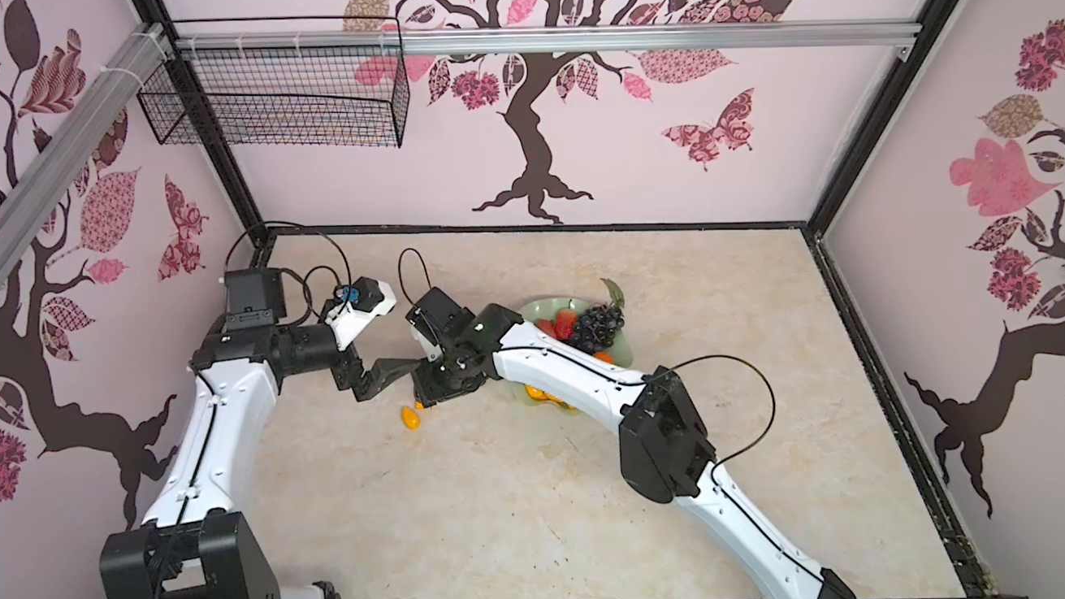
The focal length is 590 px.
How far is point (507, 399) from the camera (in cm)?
98.6
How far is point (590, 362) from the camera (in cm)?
66.0
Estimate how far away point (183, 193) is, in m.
1.001
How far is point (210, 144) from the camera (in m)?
1.049
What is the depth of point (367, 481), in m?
0.903
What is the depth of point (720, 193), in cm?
123.3
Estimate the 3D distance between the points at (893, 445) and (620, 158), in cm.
68.0
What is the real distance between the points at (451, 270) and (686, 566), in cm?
65.8
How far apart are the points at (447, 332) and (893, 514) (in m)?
0.712
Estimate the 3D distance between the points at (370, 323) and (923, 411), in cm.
91.8
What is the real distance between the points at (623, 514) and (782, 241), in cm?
67.7
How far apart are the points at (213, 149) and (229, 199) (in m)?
0.118
